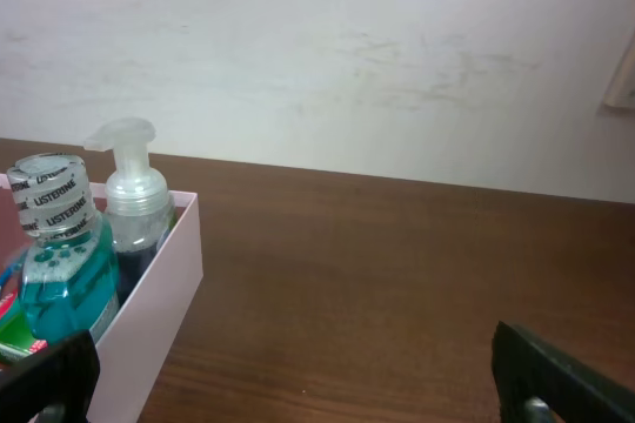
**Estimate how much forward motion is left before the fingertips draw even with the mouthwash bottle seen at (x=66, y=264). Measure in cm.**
7.4

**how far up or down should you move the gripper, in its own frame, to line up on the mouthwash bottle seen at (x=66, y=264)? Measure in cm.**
2.3 down

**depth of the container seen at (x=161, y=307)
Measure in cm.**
27.2

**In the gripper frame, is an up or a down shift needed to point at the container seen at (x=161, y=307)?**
down

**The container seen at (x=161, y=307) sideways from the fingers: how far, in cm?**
8.5 left

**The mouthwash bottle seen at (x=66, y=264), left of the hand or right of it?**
left

